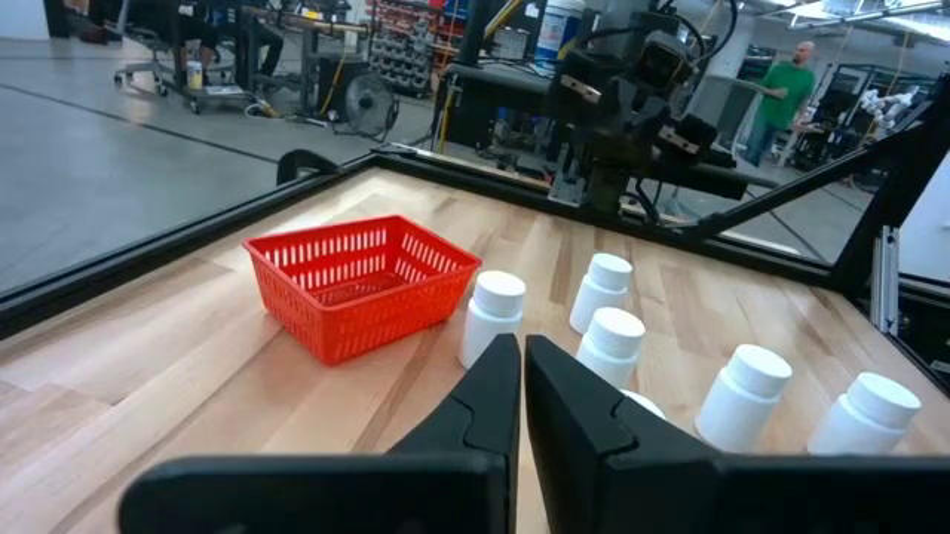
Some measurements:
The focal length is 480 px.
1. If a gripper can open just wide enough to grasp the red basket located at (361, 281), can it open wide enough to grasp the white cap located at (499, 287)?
yes
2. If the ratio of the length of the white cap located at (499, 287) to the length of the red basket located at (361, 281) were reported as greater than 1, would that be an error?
yes
